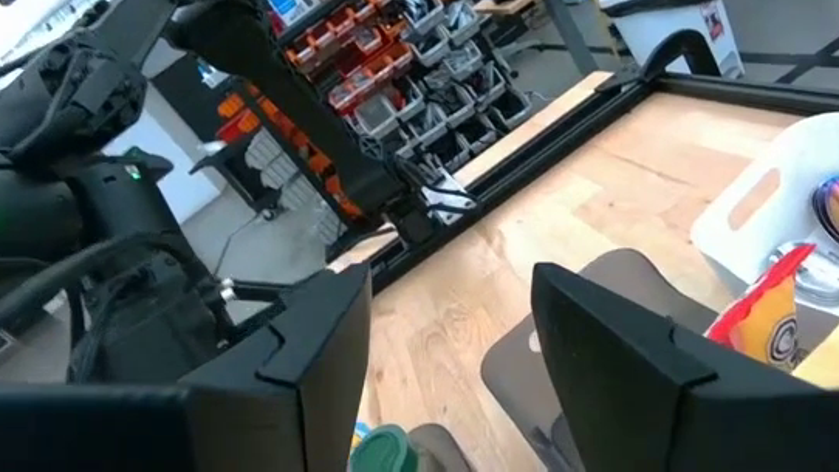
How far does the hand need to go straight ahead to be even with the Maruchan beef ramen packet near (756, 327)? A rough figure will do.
0.08 metres

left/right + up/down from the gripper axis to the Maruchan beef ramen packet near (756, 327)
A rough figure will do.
0.13 metres right and 0.07 metres down

